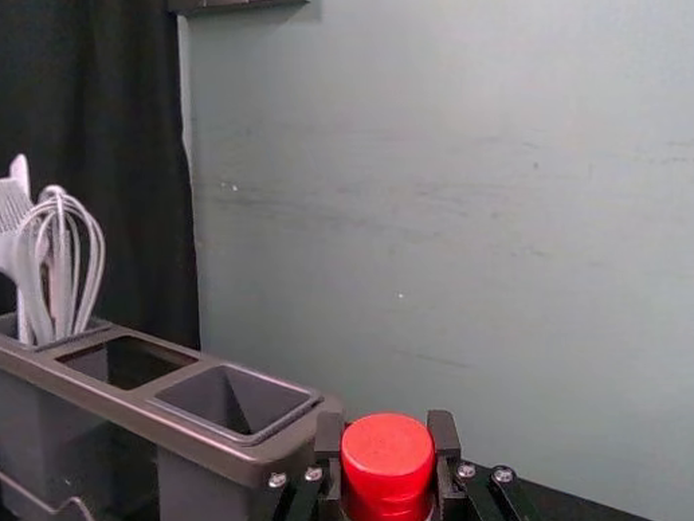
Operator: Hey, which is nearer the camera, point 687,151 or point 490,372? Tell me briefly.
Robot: Should be point 687,151.
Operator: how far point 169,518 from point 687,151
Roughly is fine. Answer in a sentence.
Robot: I get 24 inches.
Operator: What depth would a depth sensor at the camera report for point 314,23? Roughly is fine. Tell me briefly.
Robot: 30 inches, roughly.
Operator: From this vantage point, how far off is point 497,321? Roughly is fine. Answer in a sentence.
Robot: The depth is 29 inches.
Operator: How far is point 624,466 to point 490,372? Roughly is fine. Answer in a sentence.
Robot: The distance is about 8 inches.
